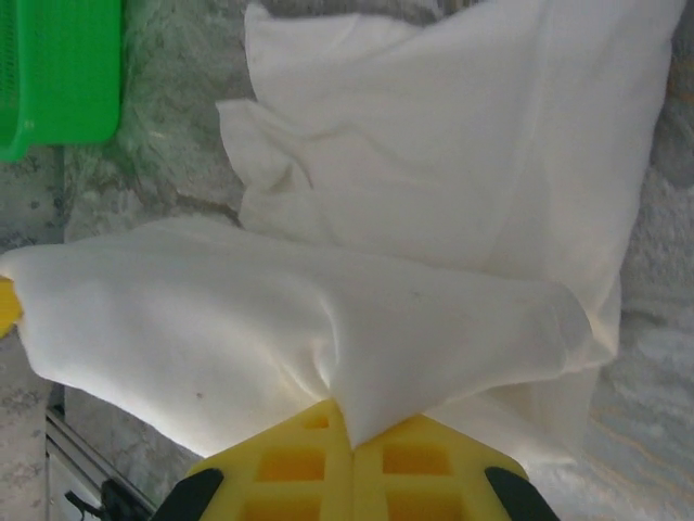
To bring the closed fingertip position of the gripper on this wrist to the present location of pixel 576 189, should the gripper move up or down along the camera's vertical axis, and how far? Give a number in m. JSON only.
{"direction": "up", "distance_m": 0.067}

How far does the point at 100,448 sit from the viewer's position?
1.754ft

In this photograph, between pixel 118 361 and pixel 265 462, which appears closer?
pixel 265 462

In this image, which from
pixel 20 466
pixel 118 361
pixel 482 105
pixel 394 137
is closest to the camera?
pixel 118 361

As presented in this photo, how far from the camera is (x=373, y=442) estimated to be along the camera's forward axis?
0.236ft

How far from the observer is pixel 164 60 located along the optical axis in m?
0.399

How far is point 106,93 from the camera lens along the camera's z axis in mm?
433

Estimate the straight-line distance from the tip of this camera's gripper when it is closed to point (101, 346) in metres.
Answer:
0.118

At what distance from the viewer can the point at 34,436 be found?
0.638 metres

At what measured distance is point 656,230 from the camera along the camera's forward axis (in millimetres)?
178

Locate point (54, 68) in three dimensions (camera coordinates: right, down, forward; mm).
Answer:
(-267, -175, 382)

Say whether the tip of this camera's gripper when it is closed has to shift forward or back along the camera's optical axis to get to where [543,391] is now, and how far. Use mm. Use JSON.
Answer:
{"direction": "forward", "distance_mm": 98}

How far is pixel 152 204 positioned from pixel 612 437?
1.367ft

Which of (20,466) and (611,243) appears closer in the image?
(611,243)

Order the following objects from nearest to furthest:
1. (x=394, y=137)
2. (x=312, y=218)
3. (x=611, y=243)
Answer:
1. (x=611, y=243)
2. (x=394, y=137)
3. (x=312, y=218)

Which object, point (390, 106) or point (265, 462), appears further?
point (390, 106)

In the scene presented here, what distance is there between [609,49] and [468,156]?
0.073 m

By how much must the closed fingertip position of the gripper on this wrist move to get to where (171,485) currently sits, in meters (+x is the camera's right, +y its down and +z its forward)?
(-0.181, 0.194, 0.335)

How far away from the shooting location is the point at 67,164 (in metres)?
0.549

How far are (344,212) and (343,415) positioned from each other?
0.636 feet

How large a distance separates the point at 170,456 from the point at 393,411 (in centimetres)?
42.9

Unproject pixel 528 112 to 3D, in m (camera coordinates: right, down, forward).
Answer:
(0.084, -0.070, 0.197)

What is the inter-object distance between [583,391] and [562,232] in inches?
2.92

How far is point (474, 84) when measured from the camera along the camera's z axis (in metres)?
0.219

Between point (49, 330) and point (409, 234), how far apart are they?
178 millimetres

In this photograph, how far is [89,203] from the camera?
20.22 inches

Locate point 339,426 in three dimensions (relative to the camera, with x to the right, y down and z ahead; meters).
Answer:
(-0.002, 0.030, 0.078)
